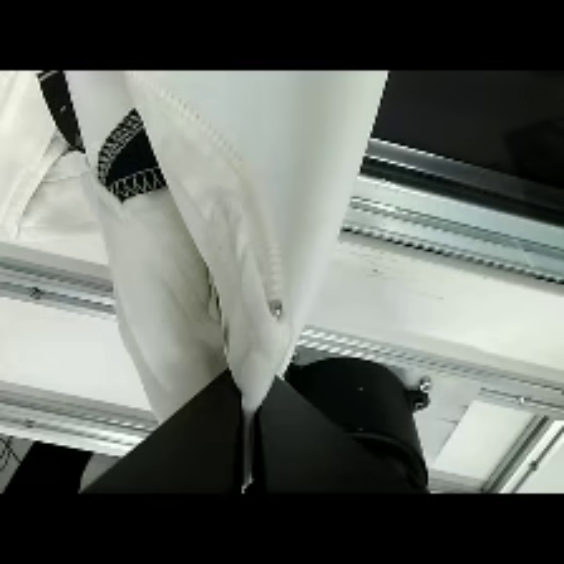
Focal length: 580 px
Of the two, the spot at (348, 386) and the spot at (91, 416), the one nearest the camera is the spot at (348, 386).
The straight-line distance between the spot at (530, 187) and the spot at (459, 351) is 5.1 inches.
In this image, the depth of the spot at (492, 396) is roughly 17.7 inches.
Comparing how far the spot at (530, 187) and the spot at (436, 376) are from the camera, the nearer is the spot at (530, 187).
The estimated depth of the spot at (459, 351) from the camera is 16.9 inches.
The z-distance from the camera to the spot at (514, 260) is 15.1 inches.
